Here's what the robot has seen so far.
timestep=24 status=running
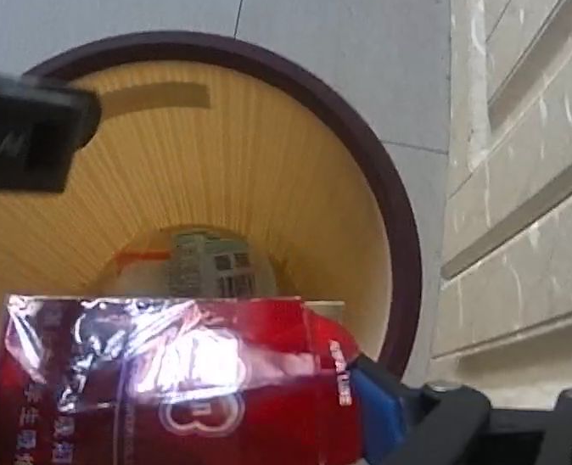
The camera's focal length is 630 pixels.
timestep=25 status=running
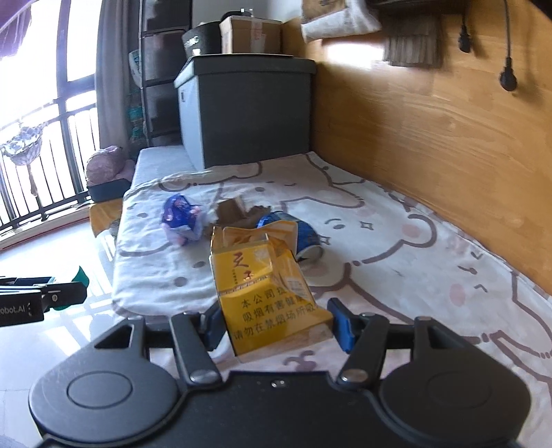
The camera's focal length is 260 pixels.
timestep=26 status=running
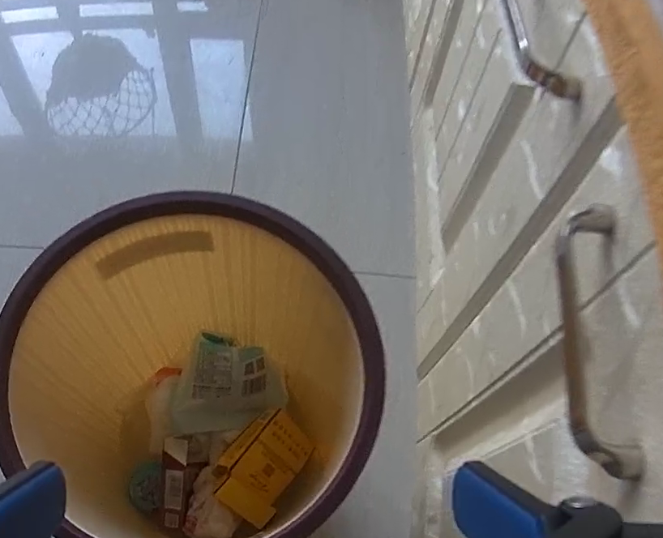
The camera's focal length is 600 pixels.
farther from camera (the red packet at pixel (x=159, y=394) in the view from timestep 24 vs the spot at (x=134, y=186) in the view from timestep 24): spot at (x=134, y=186) in the view from timestep 24
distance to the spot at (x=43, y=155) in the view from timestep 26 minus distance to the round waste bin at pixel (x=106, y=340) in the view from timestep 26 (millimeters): 265
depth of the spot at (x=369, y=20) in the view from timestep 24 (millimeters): 629
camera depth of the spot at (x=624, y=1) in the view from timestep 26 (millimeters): 155
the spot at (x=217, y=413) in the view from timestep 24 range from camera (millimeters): 111
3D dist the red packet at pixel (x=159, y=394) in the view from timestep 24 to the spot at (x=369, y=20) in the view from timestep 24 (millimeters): 586
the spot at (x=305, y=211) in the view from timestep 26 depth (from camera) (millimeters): 710
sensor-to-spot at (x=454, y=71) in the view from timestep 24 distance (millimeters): 535
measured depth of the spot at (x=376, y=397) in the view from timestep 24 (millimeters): 113
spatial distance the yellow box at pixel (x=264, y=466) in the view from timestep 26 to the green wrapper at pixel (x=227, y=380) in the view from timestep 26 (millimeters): 86
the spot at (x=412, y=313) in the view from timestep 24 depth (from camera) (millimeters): 286
